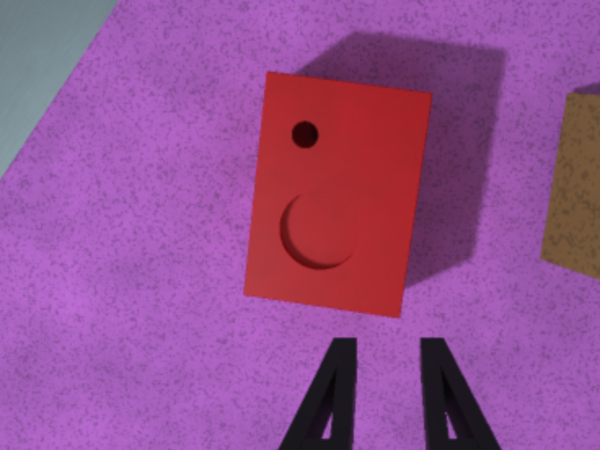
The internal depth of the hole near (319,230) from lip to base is 0.5 cm.
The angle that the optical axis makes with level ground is 77 degrees.
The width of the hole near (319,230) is 3.8 cm.
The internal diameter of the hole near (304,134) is 1.3 cm.
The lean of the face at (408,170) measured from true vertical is 90 degrees.
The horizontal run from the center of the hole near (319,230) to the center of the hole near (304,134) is 4.5 cm.
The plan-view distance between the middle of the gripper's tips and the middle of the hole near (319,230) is 4.8 cm.
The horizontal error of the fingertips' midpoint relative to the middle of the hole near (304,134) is 5.7 cm.
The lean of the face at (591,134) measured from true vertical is 32 degrees.
